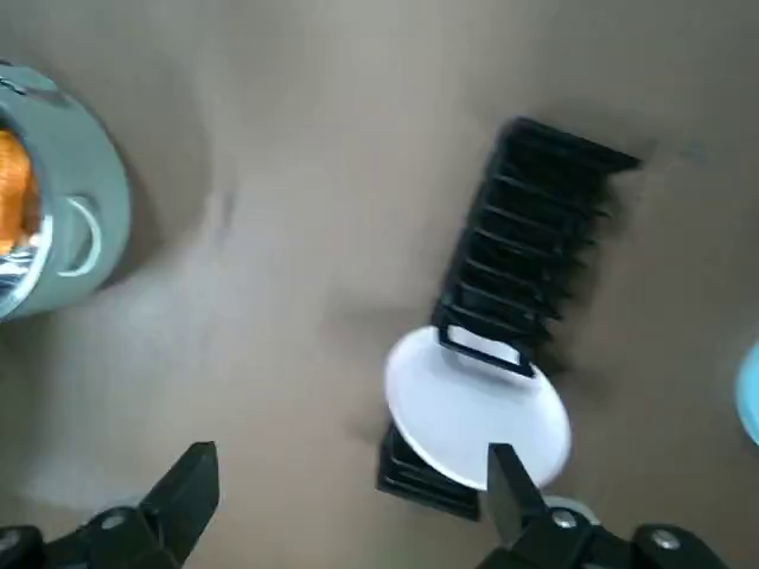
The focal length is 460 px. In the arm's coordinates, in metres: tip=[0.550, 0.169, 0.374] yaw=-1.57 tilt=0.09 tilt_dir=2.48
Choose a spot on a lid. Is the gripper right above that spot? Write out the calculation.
Lid: pixel (454, 403)
Spot straight below the gripper: (392, 274)
Offset right in the image ~ 0.063 m
Offset up in the image ~ -0.114 m
Image right, in the arm's axes = (cos(yaw), sin(yaw)) = (cos(-1.57), sin(-1.57)) = (0.001, -1.000)
Image up, in the arm's axes = (-sin(yaw), cos(yaw)) = (1.000, 0.001)
Move = offset right * image right + offset up * image up = 0.063 * (0.001, -1.000) + (-0.114) * (1.000, 0.001) = (-0.114, -0.063) m
New position = tip + move = (0.550, 0.169) + (-0.114, -0.063) = (0.436, 0.106) m
Length of the move = sqrt((-0.114)**2 + (-0.063)**2) = 0.130 m
Lined up (within 0.02 m)? 0.130 >= 0.02, so no
